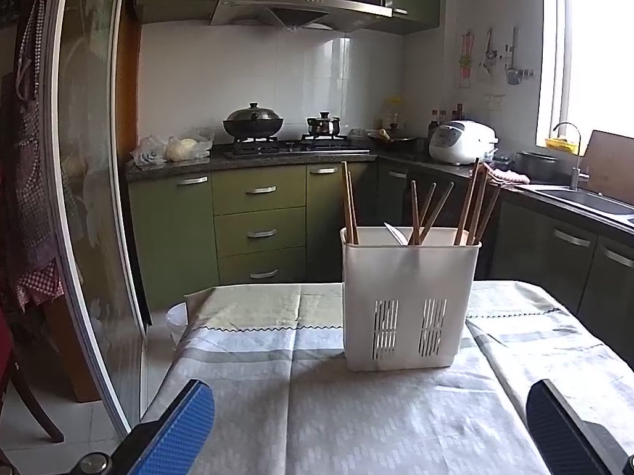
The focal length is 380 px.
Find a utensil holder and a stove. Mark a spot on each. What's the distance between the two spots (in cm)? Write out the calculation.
Utensil holder: pixel (411, 301), depth ≈ 40.0 cm
Stove: pixel (290, 147), depth ≈ 189.7 cm
Gap in the image plane ≈ 85.9 cm
Depth gap = 189.7 − 40.0 = 149.7 cm
Distance = √(gap in the image plane² + depth gap²) = √(85.9² + 149.7²) = 172.6 cm
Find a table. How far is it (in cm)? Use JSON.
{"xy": [373, 461], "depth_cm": 31.4}
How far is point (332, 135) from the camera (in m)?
2.046
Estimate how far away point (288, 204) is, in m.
1.823
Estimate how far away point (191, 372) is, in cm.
40.7
